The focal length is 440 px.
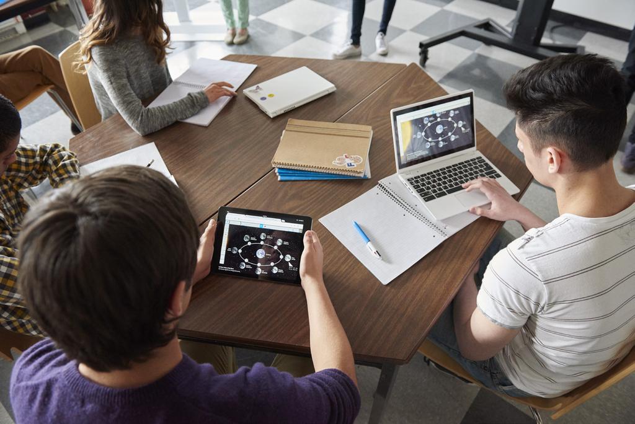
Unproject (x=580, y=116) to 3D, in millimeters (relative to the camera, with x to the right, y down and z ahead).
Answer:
(610, -221, 1010)

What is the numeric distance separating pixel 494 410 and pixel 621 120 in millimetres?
1088

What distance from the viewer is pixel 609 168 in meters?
1.04

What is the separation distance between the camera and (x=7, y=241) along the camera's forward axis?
48.3 inches

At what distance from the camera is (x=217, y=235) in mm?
1142

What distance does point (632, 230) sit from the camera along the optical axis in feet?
3.16

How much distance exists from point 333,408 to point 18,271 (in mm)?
555

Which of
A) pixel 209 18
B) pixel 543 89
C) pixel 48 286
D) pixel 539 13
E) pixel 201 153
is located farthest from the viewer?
pixel 209 18

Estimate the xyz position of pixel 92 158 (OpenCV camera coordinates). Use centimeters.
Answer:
(-72, -17, 140)

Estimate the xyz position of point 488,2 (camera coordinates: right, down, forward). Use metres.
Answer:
(1.55, -1.91, 3.96)

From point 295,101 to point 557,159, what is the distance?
0.88 metres

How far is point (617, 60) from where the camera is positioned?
10.7ft

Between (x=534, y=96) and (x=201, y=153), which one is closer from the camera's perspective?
(x=534, y=96)

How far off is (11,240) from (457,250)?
124cm

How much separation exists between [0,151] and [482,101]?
2653mm

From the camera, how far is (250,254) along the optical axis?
43.7 inches

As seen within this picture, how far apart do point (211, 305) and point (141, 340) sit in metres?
0.43

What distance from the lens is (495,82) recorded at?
3055 millimetres

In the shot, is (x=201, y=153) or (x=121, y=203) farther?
(x=201, y=153)

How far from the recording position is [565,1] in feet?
11.8

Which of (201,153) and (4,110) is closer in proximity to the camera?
(4,110)

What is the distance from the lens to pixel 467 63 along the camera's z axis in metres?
3.23

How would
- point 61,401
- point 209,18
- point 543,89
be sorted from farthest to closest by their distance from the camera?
point 209,18
point 543,89
point 61,401
